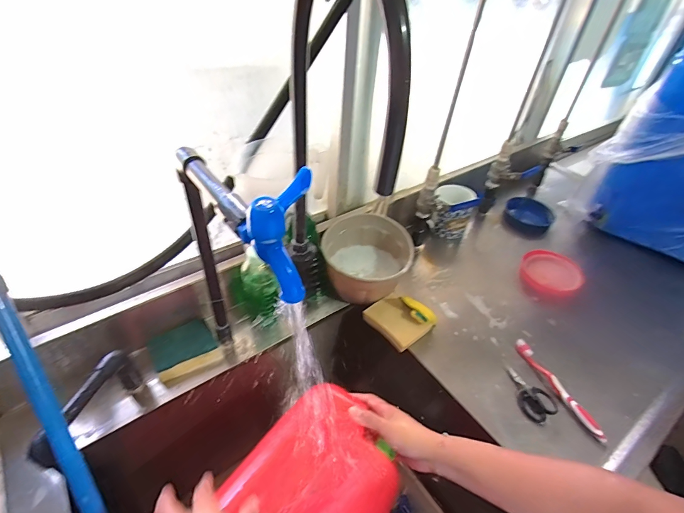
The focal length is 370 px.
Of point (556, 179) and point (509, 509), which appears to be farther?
point (556, 179)

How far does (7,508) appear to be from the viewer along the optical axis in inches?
18.32

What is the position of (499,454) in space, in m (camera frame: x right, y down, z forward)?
(0.187, 0.236, 0.444)

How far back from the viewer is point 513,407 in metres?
0.607

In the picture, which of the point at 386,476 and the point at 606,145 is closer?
the point at 386,476

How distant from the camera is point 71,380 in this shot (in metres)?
0.575

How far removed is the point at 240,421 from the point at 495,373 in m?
0.574

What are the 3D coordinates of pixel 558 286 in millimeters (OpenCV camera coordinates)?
(476, 67, 822)

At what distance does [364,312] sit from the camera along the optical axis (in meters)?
0.697

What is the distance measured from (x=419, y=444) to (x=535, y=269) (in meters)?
0.539

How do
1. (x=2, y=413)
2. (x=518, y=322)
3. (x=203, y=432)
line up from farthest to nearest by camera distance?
(x=203, y=432)
(x=518, y=322)
(x=2, y=413)

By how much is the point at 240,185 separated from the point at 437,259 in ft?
1.670

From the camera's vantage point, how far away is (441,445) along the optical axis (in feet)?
1.536

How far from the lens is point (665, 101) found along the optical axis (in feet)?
2.489

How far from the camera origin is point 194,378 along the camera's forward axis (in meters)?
0.630

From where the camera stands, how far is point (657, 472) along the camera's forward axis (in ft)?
4.378

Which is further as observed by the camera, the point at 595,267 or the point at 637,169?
the point at 595,267

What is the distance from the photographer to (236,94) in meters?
0.624

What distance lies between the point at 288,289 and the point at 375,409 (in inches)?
12.43

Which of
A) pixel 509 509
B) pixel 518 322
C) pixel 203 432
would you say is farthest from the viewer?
pixel 203 432

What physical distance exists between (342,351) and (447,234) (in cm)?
40.2

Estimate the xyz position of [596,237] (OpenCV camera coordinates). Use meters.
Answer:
(0.647, -0.047, 0.952)

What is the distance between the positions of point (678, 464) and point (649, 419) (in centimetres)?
119.4
